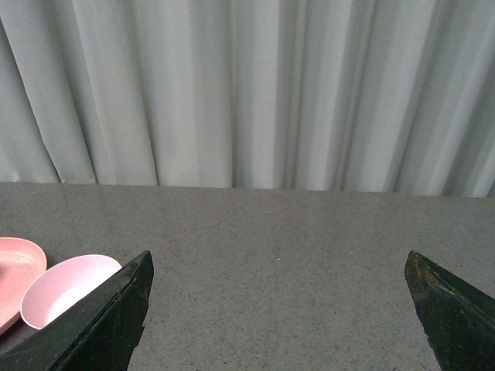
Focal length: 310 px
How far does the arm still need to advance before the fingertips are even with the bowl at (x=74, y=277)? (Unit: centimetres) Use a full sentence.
The gripper's remaining advance to be level with the bowl at (x=74, y=277) is 24.2 cm.
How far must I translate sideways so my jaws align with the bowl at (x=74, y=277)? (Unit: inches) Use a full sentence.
Lining my fingers up with the bowl at (x=74, y=277) takes a sideways move of 10.2 in left.
